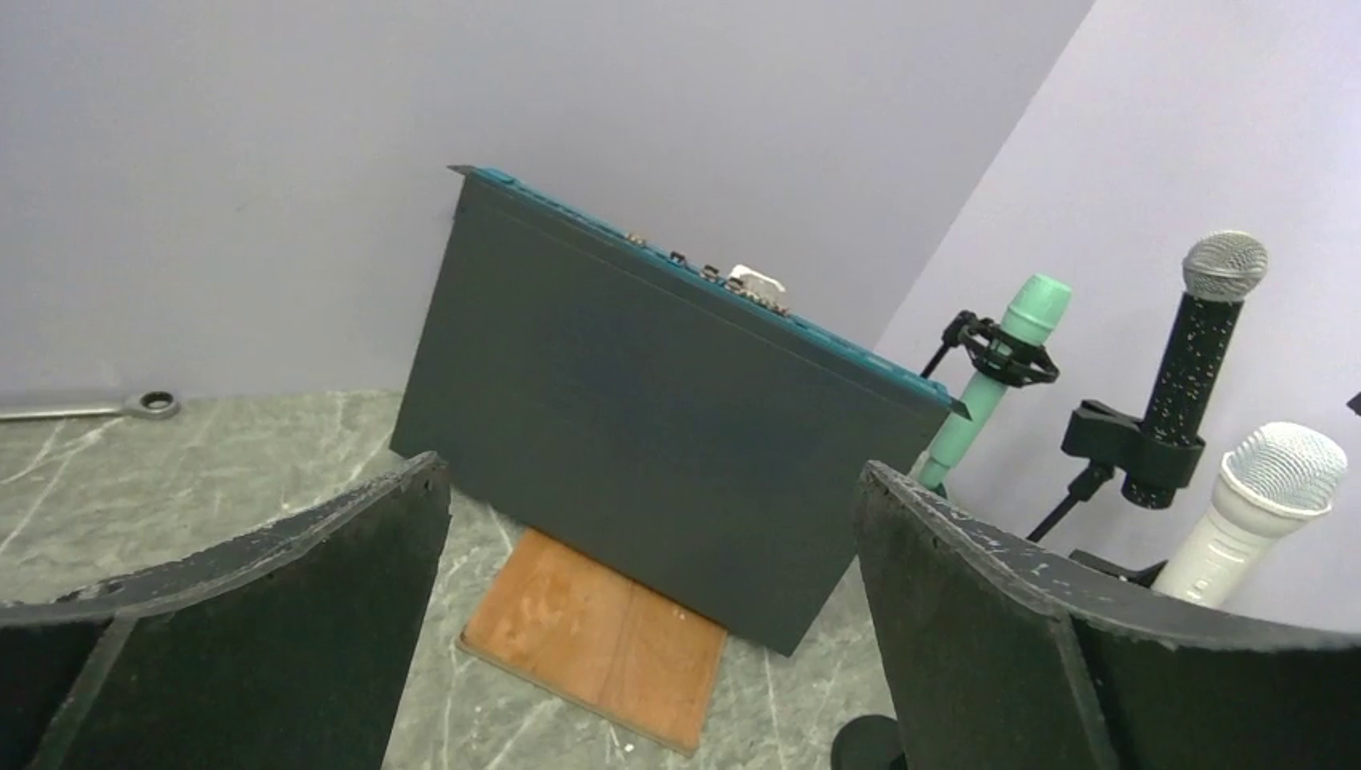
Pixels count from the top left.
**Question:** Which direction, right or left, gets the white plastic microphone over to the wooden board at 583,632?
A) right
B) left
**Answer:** B

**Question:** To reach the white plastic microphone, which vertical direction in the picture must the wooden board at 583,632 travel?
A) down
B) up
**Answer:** B

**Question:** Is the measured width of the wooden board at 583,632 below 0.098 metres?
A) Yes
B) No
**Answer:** B

